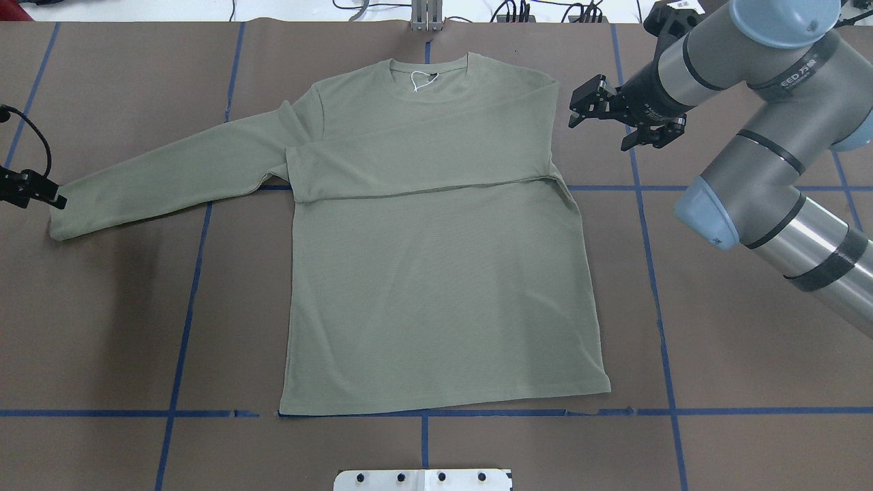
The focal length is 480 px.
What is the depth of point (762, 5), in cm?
41.8
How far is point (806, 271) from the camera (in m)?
0.48
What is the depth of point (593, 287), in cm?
82.9
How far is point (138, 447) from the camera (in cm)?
73.5
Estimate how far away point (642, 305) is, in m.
0.82
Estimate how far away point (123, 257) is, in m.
0.84
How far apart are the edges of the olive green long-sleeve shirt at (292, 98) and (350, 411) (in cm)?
60.9
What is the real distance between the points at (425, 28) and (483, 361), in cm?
70.5
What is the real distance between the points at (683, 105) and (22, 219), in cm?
108.6
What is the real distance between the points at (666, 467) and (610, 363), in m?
0.17
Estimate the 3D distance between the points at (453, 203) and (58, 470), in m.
0.75
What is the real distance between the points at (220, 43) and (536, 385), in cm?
94.1
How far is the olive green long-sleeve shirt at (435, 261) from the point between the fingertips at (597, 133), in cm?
34.1
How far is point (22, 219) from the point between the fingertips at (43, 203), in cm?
6.5
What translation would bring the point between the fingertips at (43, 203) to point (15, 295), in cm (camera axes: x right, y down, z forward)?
-2.9, 16.0, -2.3
